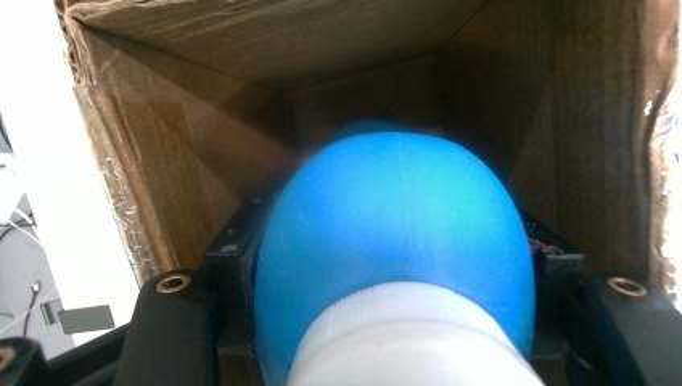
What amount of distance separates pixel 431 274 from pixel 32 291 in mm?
1404

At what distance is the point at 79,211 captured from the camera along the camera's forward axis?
0.881ft

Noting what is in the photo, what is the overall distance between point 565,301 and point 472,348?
0.128 feet

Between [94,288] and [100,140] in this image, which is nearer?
[100,140]

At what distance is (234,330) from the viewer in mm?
76

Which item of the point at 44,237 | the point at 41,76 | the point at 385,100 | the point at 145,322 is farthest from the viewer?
the point at 44,237

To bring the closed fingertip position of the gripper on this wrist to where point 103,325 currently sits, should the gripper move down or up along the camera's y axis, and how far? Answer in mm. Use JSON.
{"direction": "down", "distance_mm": 103}

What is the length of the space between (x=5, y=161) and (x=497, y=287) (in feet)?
4.364

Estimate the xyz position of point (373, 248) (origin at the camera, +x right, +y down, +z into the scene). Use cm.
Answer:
(0.6, 1.0, 6.7)

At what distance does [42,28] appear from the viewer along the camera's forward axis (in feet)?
0.796

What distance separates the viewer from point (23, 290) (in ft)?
3.467

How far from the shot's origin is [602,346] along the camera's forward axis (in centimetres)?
5.9

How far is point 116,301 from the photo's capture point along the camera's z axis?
28.4cm

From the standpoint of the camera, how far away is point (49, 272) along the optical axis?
1038 millimetres

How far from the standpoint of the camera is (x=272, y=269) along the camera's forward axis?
2.92 inches

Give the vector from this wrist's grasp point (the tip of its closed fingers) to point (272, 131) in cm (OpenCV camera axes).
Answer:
(-4.4, -3.9, 6.4)

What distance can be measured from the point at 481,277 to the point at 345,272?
0.087 ft

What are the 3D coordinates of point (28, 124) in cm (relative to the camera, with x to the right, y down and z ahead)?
(-23.4, -5.2, 25.9)

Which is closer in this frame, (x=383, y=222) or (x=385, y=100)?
(x=383, y=222)

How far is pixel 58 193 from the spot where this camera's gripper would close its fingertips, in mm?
275

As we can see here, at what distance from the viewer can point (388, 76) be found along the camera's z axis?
0.211 metres

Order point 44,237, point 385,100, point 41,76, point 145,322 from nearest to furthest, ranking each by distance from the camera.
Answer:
point 145,322 < point 385,100 < point 41,76 < point 44,237

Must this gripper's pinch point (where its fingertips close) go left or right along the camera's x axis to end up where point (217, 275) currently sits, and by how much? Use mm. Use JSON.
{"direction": "left", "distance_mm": 35}

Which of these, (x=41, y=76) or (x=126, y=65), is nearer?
(x=126, y=65)

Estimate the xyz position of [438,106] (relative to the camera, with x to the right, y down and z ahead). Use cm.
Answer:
(5.9, -5.3, 21.2)

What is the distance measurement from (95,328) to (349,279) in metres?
0.322

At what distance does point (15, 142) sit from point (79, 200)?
65 mm
